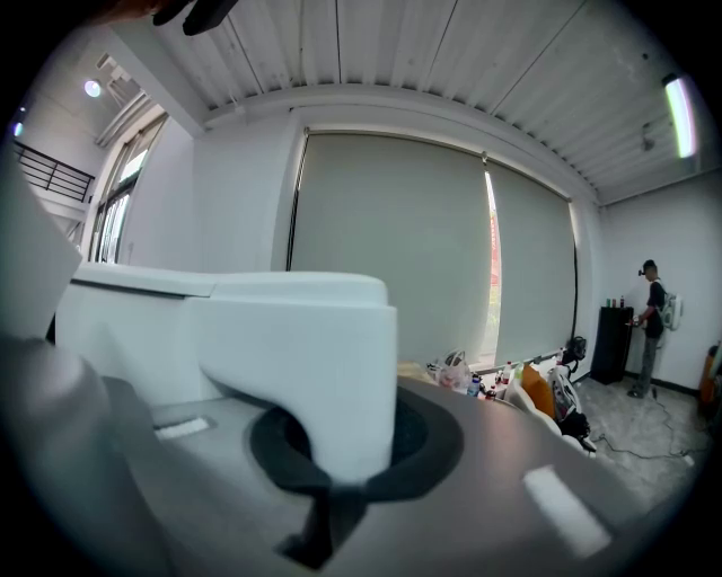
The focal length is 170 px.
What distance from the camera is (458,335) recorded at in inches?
50.66

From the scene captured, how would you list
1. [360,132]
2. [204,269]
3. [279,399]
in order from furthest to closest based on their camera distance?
[360,132]
[204,269]
[279,399]

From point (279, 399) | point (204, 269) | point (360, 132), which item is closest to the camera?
point (279, 399)

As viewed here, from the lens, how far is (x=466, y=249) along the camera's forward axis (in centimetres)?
127.4

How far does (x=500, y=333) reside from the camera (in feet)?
4.112

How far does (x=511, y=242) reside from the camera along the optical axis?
4.166 ft

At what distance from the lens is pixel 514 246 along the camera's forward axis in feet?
4.173

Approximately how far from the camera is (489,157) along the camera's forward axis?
123.8 cm

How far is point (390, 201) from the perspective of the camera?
1.244 m

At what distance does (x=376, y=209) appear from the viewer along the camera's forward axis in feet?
4.074

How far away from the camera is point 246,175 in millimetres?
988

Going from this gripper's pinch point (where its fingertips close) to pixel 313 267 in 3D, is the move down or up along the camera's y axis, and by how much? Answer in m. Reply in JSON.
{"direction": "up", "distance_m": 0.207}

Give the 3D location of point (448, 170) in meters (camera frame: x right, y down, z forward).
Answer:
(0.769, -1.057, 1.256)

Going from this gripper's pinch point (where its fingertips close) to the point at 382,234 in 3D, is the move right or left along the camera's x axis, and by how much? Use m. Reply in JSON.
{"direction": "right", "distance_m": 0.160}

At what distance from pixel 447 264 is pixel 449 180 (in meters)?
0.760

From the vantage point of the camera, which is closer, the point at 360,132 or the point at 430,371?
the point at 430,371

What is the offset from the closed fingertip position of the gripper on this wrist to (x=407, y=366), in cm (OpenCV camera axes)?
(25.9, 38.6, 77.9)

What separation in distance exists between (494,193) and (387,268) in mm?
1324

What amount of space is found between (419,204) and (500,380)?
166.2cm

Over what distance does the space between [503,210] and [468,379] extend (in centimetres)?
156.4

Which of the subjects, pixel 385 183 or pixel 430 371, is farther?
pixel 385 183

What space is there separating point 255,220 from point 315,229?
0.432m

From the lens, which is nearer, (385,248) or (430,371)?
(430,371)

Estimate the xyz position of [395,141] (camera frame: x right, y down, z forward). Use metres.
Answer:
(0.293, -1.320, 1.236)

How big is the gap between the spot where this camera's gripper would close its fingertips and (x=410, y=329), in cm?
125.0

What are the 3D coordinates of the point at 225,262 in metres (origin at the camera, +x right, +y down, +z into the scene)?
(-0.949, -0.182, 0.983)

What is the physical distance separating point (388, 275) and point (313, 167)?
109.9 centimetres
